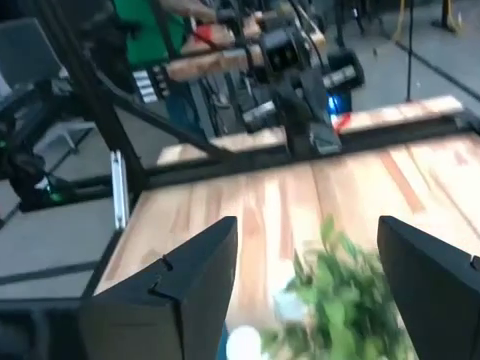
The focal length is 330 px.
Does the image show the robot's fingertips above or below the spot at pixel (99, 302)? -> Above
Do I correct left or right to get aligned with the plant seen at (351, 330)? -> Right
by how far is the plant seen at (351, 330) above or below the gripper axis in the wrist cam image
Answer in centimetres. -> 14.3 centimetres down
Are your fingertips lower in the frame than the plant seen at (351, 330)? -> No
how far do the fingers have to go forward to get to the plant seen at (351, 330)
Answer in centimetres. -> Approx. 10.1 centimetres
